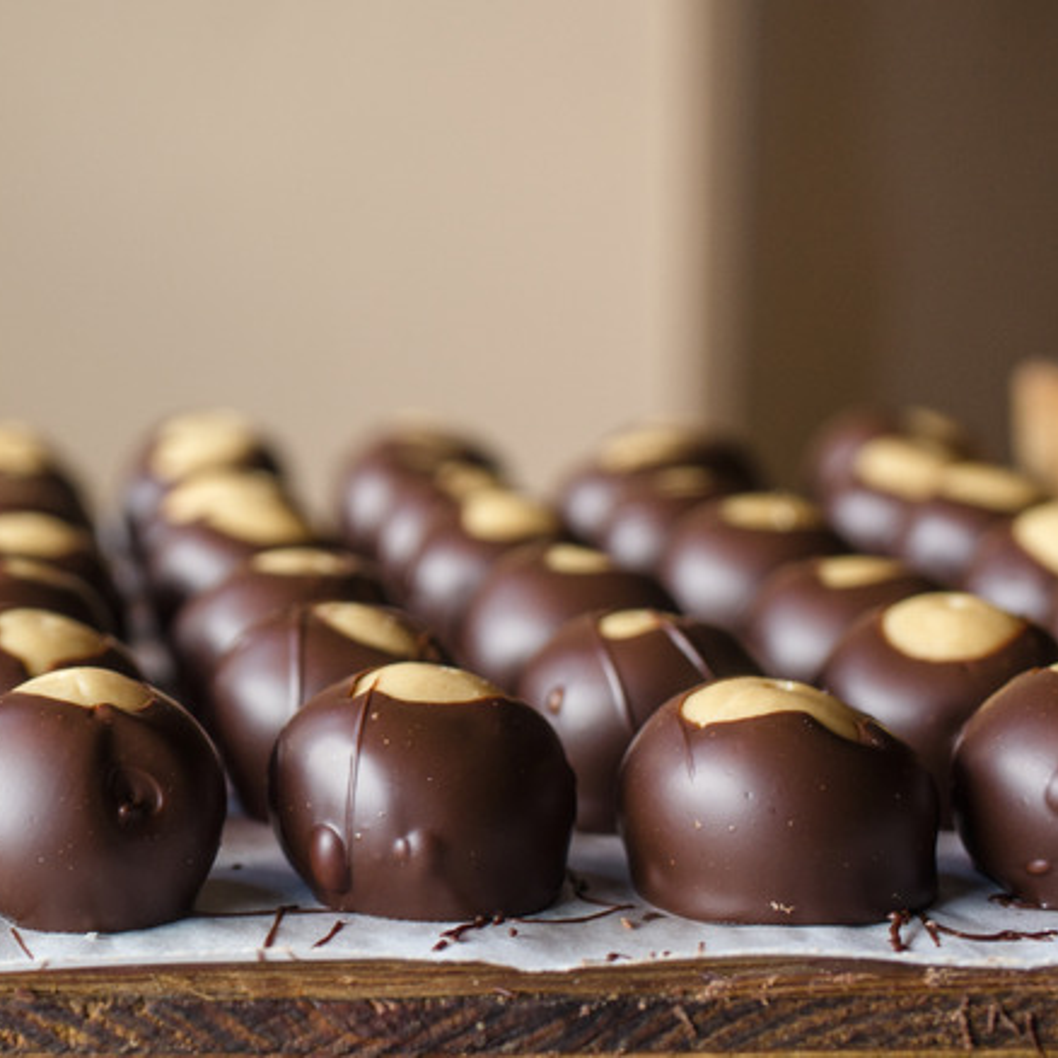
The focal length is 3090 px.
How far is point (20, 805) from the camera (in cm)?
30.5
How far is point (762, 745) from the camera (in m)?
0.31
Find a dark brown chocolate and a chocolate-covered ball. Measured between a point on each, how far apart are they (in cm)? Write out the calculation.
Dark brown chocolate: pixel (776, 810), depth: about 30.3 cm
Chocolate-covered ball: pixel (76, 803), depth: about 30.3 cm
Gap in the image plane: about 6.9 cm
Depth gap = 30.3 - 30.3 = 0.0 cm
Straight-line distance = sqrt(gap in the image plane^2 + depth gap^2) = sqrt(6.9^2 + 0.0^2) = 6.9 cm
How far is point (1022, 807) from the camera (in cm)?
30.8
